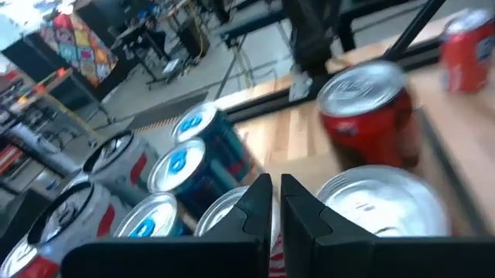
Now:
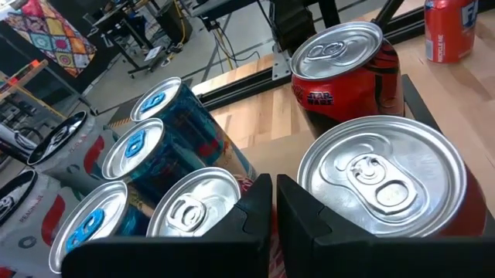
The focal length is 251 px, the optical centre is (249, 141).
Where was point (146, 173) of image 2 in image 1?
[189, 188]
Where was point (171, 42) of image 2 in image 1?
[189, 56]
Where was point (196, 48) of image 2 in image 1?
[213, 62]
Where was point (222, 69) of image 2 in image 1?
[238, 83]
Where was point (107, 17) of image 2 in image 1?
[131, 31]
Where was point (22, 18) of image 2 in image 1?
[53, 30]
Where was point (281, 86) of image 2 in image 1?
[298, 105]
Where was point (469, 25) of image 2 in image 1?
[484, 57]
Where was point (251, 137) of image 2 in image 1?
[268, 154]
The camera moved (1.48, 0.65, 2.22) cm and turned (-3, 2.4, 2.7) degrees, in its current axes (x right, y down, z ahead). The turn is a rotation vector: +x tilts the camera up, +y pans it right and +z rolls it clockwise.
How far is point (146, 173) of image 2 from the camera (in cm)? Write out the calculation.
Match in image 1: (189, 188)
Lens distortion: small
Without the rotation = (189, 188) rotated by (3, -2.4, -2.7) degrees = (180, 178)
Disparity in x = 180 − 146 = 34 px
Pixels from centre = 180 − 249 = -69 px
Depth = (focal length × move right − pixels from centre × move ahead) / disparity = (251 × 1.48 − (-69) × 2.22) / 34 = (371.48 − (-153.18)) / 34 = 524.66 / 34 = 15.4 cm
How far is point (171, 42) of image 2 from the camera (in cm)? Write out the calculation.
Match in image 1: (189, 56)
Lens distortion: small
Without the rotation = (189, 56) rotated by (3, -2.4, -2.7) degrees = (172, 43)
Disparity in x = 172 − 171 = 1 px, too small to triangulate
Depth by eye ≈ 417.5 cm
